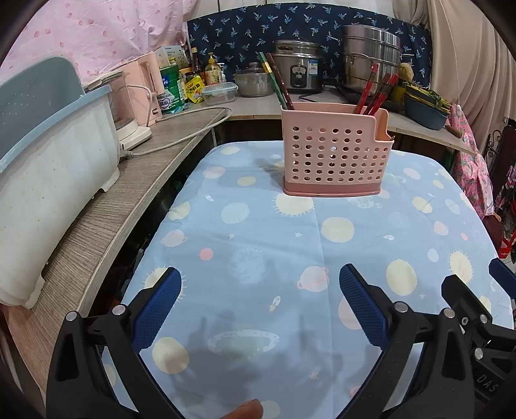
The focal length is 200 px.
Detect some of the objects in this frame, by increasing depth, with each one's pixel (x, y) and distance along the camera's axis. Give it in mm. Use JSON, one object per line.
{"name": "red pen", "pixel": [393, 79], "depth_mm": 183}
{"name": "red pen", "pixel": [375, 69], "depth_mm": 221}
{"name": "pink plastic basket", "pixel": [330, 150], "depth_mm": 269}
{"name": "silver rice cooker", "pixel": [299, 63], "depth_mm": 656}
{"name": "clear plastic container", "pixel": [225, 92], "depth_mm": 662}
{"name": "metal pot", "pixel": [253, 81], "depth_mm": 697}
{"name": "sauce bottle", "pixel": [212, 71], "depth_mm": 802}
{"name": "sauce bottle", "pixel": [197, 69], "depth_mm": 809}

